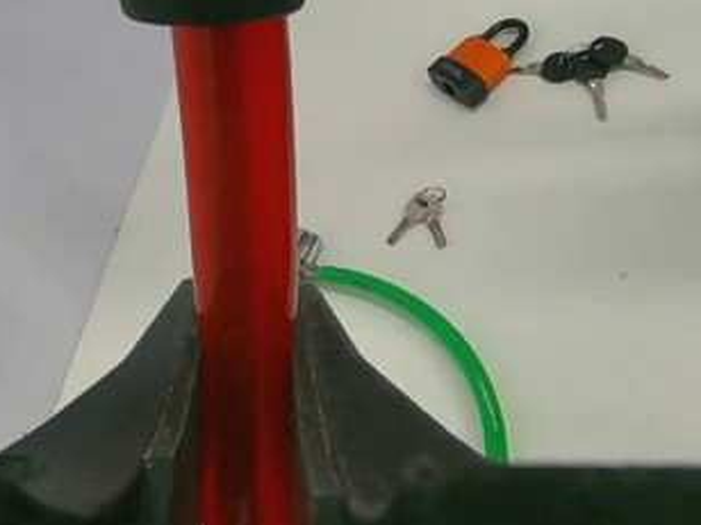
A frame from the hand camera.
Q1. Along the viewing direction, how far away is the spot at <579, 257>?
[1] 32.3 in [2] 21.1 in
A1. [2]

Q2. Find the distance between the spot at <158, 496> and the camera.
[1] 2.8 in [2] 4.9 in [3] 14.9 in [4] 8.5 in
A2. [1]

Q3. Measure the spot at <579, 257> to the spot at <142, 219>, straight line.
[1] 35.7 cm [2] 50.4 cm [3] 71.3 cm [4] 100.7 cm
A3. [1]

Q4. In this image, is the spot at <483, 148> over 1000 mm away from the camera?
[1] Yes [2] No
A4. [2]

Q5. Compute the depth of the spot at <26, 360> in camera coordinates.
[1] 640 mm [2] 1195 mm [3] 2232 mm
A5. [1]

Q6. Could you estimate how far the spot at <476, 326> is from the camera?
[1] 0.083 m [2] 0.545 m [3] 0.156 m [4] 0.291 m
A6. [2]

